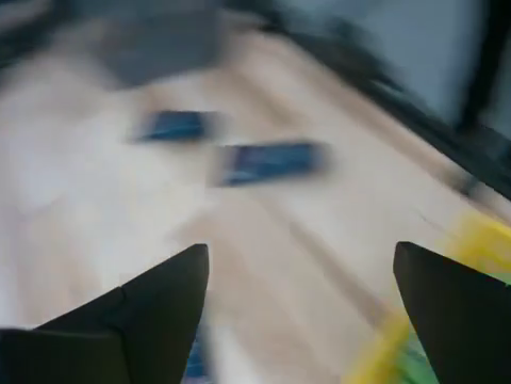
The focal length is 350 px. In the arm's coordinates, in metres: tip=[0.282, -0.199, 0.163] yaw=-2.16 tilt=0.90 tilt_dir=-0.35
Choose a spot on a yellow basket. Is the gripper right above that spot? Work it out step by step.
Yellow basket: at (493, 249)
Going straight down, the gripper lands at: (357, 333)
Gap right in the image ≈ 0.092 m
Gap up in the image ≈ 0.040 m
Image right, in the arm's axes = (cos(yaw), sin(yaw)) = (cos(-2.16), sin(-2.16)) = (-0.556, -0.831)
Image up, in the arm's axes = (-sin(yaw), cos(yaw)) = (0.831, -0.556)
Move = gap right * image right + gap up * image up = 0.092 * (-0.556, -0.831) + 0.040 * (0.831, -0.556) = (-0.018, -0.099) m
Target = tip + move = (0.282, -0.199) + (-0.018, -0.099) = (0.264, -0.298) m
Length of the move = sqrt((-0.018)^2 + (-0.099)^2) = 0.101 m
Lined up (within 0.02 m)? 0.101 >= 0.02, so no
